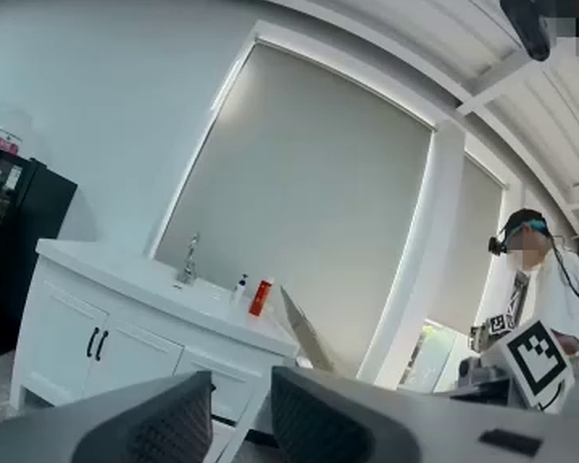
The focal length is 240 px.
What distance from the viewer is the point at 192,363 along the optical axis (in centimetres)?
70.5

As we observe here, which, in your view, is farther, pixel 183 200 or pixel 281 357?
pixel 183 200

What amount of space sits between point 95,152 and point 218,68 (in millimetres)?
925

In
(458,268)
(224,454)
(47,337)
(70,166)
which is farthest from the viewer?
(458,268)

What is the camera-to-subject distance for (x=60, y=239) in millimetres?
995

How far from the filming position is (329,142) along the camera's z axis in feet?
5.523

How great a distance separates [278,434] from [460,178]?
2.247m

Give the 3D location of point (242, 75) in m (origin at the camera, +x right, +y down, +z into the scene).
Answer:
(-0.296, -1.128, 1.575)

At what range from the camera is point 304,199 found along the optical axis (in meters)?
1.582

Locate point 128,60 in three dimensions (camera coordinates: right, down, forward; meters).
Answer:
(-1.001, -1.167, 1.214)

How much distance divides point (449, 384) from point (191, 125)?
307.2 cm

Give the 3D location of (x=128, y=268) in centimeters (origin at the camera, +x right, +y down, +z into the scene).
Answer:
(-71.4, 16.1, 92.6)

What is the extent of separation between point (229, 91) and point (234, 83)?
0.079 metres

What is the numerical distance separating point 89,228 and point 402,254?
6.736 feet

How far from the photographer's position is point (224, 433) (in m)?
0.709

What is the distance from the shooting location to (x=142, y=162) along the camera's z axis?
1182 millimetres

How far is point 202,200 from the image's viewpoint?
55.30 inches

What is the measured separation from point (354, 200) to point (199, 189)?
102.8 centimetres

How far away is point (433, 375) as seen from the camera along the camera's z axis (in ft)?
6.385

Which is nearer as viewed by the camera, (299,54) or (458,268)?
(299,54)

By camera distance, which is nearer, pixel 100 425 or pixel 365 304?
pixel 100 425

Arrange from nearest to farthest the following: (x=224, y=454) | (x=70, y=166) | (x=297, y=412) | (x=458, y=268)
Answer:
(x=297, y=412) < (x=224, y=454) < (x=70, y=166) < (x=458, y=268)

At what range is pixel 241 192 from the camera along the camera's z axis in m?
1.474
